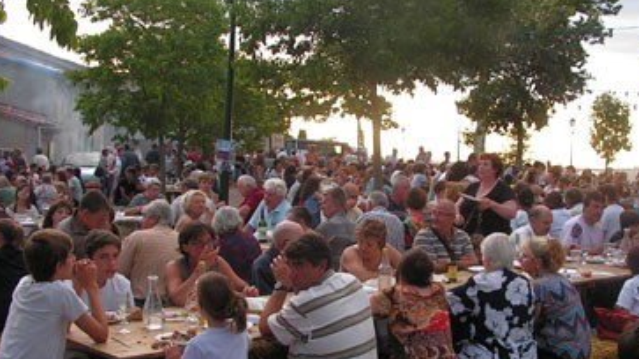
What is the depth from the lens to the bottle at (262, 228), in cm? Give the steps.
Edge pixels: (264, 215), (258, 240)
Real size across the line of sight ≈ 28.9 cm
Size in the image = √((264 − 258)² + (240 − 215)²) = 26 px
Focal length ≈ 880 px
Distance from the camera = focal length × real size / size in the image = 880 × 28.9 / 26 = 978.2 cm
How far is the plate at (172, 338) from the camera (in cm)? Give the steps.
Edge pixels: (155, 337), (193, 336)
Real size across the line of sight ≈ 22.1 cm
Size in the image = √((193 − 155)² + (337 − 336)²) = 38 px
Distance from the camera = focal length × real size / size in the image = 880 × 22.1 / 38 = 511.8 cm
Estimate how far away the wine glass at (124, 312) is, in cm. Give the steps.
Edge pixels: (127, 296), (121, 333)
Real size across the line of sight ≈ 24.8 cm
Size in the image = √((127 − 121)² + (333 − 296)²) = 37 px
Distance from the camera = focal length × real size / size in the image = 880 × 24.8 / 37 = 589.8 cm
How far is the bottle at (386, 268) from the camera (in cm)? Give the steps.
Edge pixels: (385, 247), (385, 289)
Real size across the line of sight ≈ 31.9 cm
Size in the image = 289 − 247 = 42 px
Distance from the camera = focal length × real size / size in the image = 880 × 31.9 / 42 = 668.4 cm
